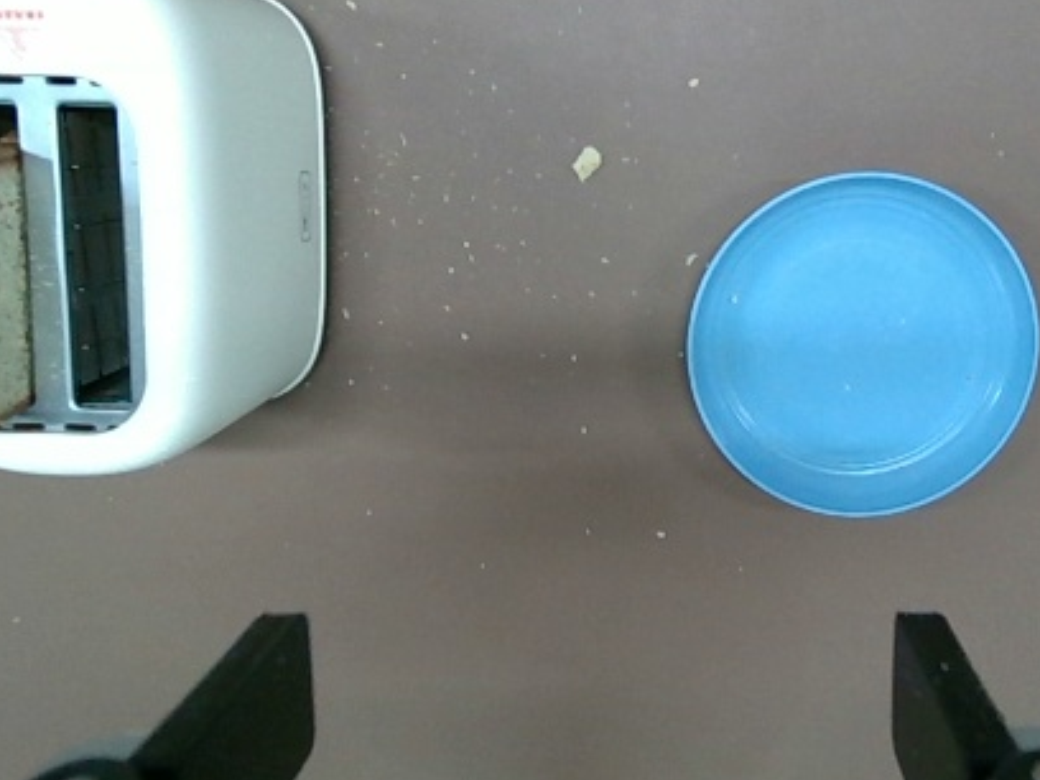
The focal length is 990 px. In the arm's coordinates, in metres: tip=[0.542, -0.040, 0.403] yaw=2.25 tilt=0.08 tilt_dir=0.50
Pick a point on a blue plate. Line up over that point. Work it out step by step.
Blue plate: pixel (867, 314)
Where the gripper would land: (660, 250)
Offset right in the picture ~ 0.119 m
Offset up in the picture ~ -0.039 m
Picture right, in the arm's axes = (cos(yaw), sin(yaw)) = (cos(2.25), sin(2.25)) = (-0.628, 0.778)
Picture up, in the arm's axes = (-sin(yaw), cos(yaw)) = (-0.778, -0.628)
Move = offset right * picture right + offset up * picture up = 0.119 * (-0.628, 0.778) + (-0.039) * (-0.778, -0.628) = (-0.044, 0.117) m
Target = tip + move = (0.542, -0.040) + (-0.044, 0.117) = (0.498, 0.077) m
Length of the move = sqrt((-0.044)**2 + 0.117**2) = 0.125 m
Already lined up (within 0.02 m)? 0.125 >= 0.02, so no
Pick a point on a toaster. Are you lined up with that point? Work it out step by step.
Toaster: pixel (159, 98)
Where the gripper would land: (660, 250)
Offset right in the picture ~ -0.199 m
Offset up in the picture ~ 0.093 m
Picture right, in the arm's axes = (cos(yaw), sin(yaw)) = (cos(2.25), sin(2.25)) = (-0.628, 0.778)
Picture up, in the arm's axes = (-sin(yaw), cos(yaw)) = (-0.778, -0.628)
Move = offset right * picture right + offset up * picture up = -0.199 * (-0.628, 0.778) + 0.093 * (-0.778, -0.628) = (0.053, -0.213) m
Target = tip + move = (0.542, -0.040) + (0.053, -0.213) = (0.595, -0.253) m
Length of the move = sqrt(0.053**2 + (-0.213)**2) = 0.219 m
Lined up (within 0.02 m)? 0.219 >= 0.02, so no
